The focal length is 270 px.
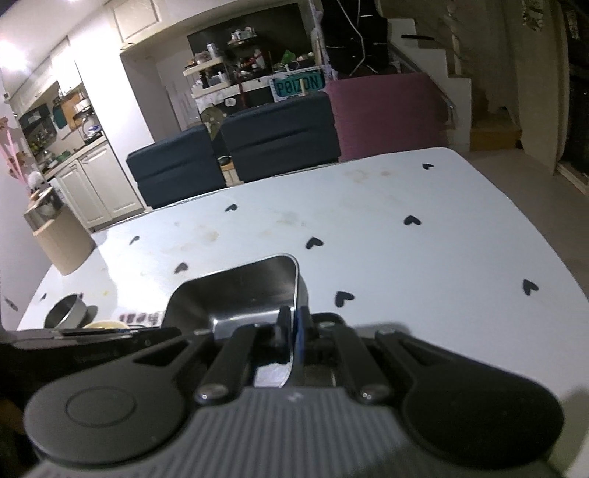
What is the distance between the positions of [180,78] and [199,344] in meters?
2.68

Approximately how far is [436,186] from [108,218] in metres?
3.07

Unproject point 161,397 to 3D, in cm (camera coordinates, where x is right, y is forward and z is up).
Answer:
(-3.0, 5.0, -3.3)

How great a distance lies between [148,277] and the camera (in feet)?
1.53

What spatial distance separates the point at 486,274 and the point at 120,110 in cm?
248.9

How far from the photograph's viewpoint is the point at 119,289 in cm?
46.3

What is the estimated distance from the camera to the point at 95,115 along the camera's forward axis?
72.62 inches

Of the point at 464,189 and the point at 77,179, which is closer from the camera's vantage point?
the point at 464,189

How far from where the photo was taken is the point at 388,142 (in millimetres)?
1717

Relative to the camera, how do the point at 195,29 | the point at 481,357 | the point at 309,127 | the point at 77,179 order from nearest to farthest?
the point at 481,357 → the point at 309,127 → the point at 195,29 → the point at 77,179

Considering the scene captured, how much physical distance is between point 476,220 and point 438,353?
1.343 ft

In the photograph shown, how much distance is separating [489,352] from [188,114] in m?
2.71

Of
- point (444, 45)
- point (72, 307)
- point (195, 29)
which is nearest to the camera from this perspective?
point (72, 307)

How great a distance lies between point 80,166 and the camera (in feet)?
6.61

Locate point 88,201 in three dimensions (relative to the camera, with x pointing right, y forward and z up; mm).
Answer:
(-2230, 2300, 533)

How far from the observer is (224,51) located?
163.7 centimetres

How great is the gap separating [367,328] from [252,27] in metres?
2.37

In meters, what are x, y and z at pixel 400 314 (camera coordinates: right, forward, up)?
(0.124, 0.303, -0.076)

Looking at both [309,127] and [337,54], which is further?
[337,54]

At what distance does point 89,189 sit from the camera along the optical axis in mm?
2210

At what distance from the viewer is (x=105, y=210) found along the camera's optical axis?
240.1cm

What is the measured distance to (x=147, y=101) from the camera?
1798 mm

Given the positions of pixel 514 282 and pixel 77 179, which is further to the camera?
pixel 77 179
